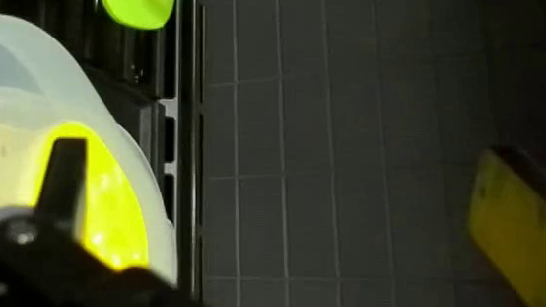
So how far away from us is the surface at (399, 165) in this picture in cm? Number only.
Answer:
66.7
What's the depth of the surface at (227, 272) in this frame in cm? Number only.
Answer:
69.8
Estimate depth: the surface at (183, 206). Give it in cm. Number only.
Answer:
67.6
